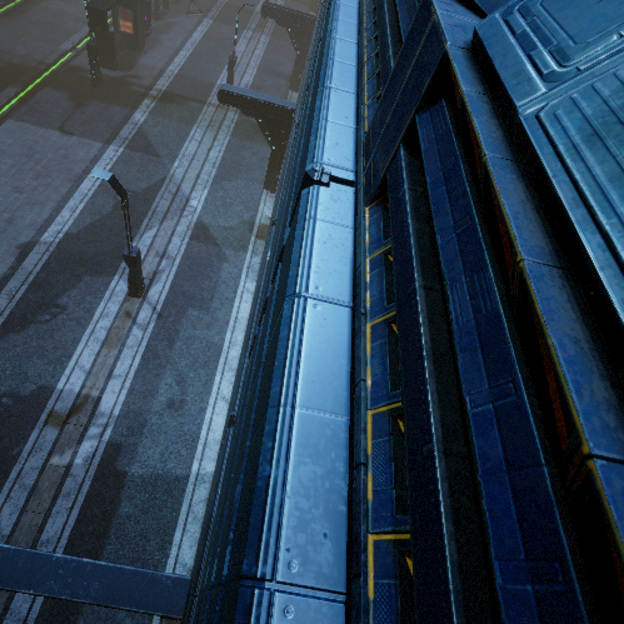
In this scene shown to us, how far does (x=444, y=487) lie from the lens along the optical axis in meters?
1.28

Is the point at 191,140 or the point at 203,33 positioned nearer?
the point at 191,140

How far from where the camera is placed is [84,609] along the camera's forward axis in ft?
33.9

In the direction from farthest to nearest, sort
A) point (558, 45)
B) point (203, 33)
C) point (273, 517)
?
point (203, 33) → point (273, 517) → point (558, 45)

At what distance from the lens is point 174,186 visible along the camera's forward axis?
64.7ft

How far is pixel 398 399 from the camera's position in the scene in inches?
72.4

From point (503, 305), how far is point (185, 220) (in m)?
19.1

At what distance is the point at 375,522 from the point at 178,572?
12.2 metres

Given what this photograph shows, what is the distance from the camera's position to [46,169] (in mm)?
18066

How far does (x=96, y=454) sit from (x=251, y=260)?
391 inches

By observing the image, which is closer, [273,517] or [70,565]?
[273,517]

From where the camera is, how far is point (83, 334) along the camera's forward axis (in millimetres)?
14174

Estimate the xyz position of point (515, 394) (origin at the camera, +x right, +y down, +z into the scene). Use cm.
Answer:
(53, 21, 112)

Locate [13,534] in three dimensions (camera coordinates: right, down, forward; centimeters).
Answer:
(-812, 600, 1067)

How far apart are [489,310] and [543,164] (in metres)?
0.47

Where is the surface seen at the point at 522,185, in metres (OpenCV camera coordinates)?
(0.67, -0.41, 1.31)

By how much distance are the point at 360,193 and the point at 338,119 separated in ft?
4.41

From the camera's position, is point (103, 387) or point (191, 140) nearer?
point (103, 387)

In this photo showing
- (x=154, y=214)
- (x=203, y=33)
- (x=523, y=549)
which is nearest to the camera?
(x=523, y=549)

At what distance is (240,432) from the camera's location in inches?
156

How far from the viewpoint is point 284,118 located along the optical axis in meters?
17.9

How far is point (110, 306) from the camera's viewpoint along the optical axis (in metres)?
15.1

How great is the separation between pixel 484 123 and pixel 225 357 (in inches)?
573
